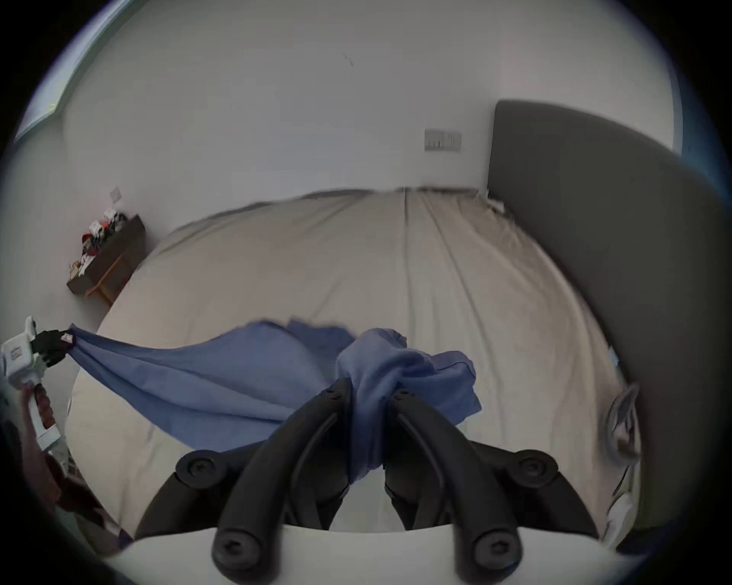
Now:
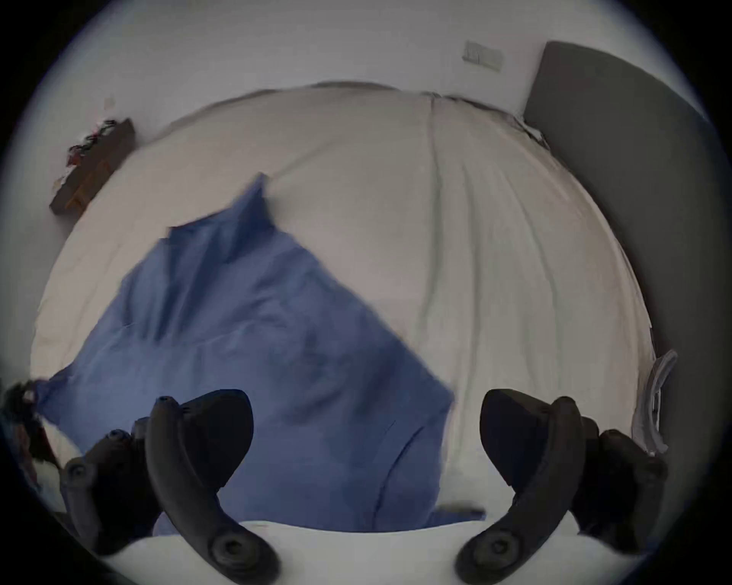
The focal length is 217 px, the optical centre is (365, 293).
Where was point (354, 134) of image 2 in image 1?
[345, 275]
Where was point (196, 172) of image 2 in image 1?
[230, 312]
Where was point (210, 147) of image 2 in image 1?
[232, 282]
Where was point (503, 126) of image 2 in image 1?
[467, 210]
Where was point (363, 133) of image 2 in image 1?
[352, 272]
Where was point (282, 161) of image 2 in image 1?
[298, 311]
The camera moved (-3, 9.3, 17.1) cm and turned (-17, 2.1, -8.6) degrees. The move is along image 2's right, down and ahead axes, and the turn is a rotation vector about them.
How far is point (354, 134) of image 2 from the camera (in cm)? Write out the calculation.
Match in image 1: (345, 275)
Lens distortion: too large to triangulate
Depth ≈ 35.1 cm
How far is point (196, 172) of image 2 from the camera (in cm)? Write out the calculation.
Match in image 1: (230, 312)
Lens distortion: too large to triangulate
Depth ≈ 30.5 cm
